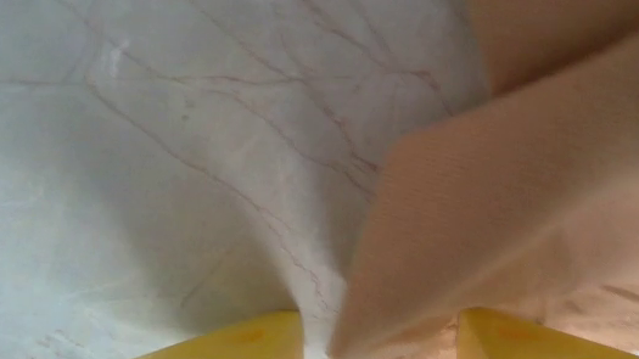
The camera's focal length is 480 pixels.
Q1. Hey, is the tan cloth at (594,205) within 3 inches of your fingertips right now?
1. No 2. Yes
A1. 2

